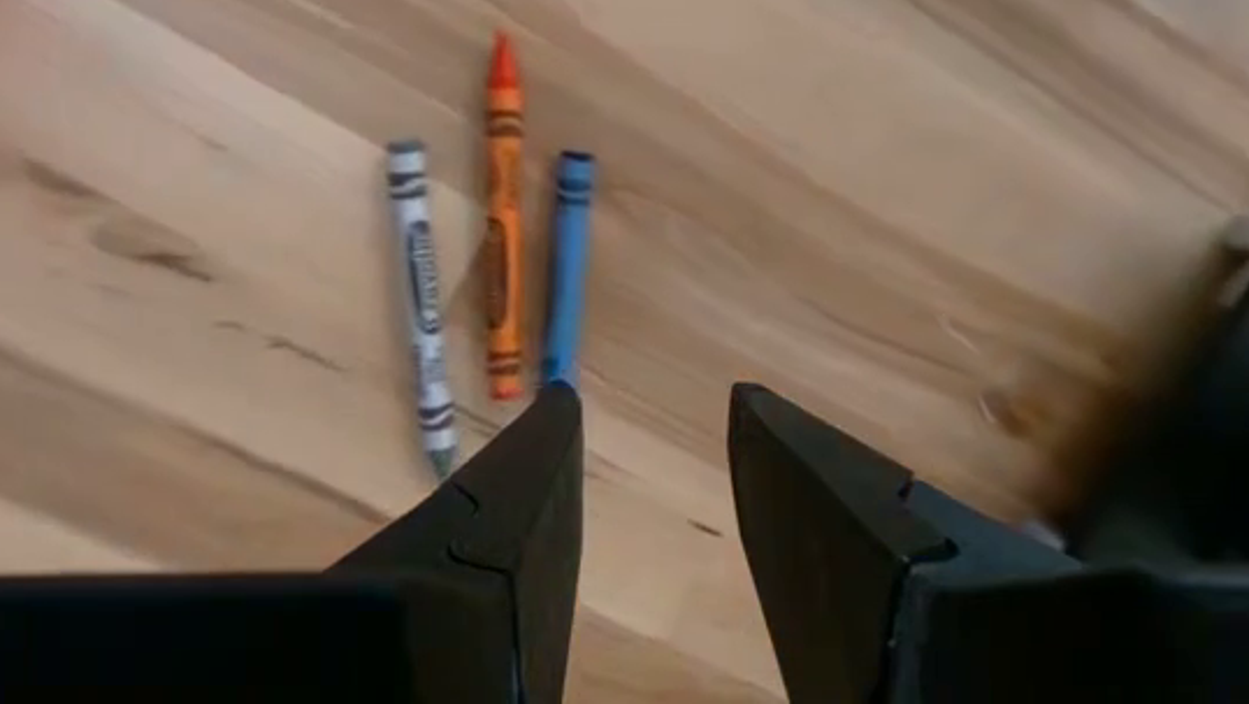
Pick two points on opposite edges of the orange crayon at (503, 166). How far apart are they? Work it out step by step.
Real size ≈ 9.4 cm
Edges: (503, 33), (503, 398)
Size in pixels = 398 - 33 = 365 px
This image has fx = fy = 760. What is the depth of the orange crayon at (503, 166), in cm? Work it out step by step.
Distance = focal length · real size / size in pixels = 760 · 9.4 / 365 = 19.6 cm
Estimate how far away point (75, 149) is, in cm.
18.3
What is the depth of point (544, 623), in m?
0.070
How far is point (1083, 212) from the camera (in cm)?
20.7
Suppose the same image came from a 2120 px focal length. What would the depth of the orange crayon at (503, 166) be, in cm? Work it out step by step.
Distance = focal length · real size / size in pixels = 2120 · 9.4 / 365 = 54.6 cm
